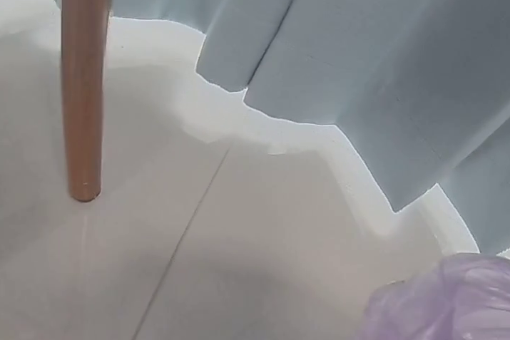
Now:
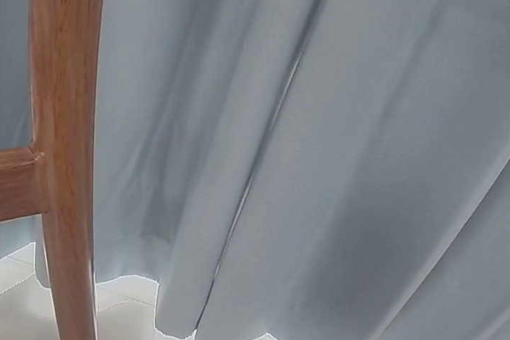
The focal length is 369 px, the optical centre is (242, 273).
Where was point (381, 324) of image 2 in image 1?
[506, 108]
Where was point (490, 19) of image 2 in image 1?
out of view
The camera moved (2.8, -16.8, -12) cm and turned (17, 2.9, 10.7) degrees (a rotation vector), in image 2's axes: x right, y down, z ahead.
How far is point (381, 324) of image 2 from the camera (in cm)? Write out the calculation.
In image 1: (506, 108)
Lens distortion: too large to triangulate
Depth ≈ 44.7 cm
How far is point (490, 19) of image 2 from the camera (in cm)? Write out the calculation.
In image 1: out of view, so can't triangulate
Depth ≈ 27.1 cm
